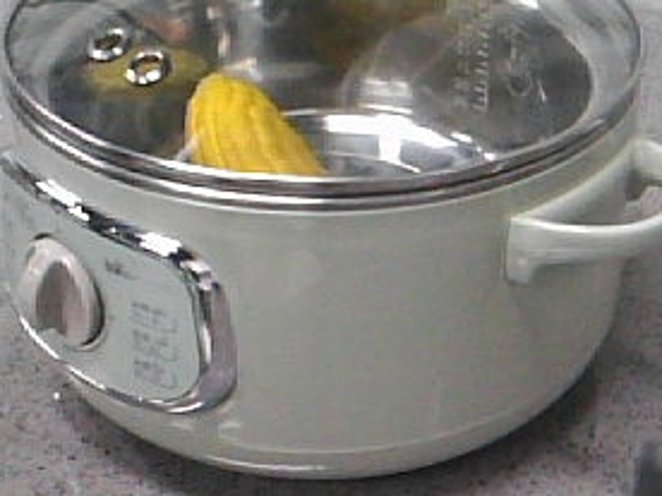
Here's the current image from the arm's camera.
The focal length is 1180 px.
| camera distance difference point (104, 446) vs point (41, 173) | 6 cm. |
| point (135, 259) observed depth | 37 cm. |
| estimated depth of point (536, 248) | 37 cm. |
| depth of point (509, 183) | 37 cm. |
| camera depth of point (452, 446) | 42 cm. |
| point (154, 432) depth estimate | 42 cm. |
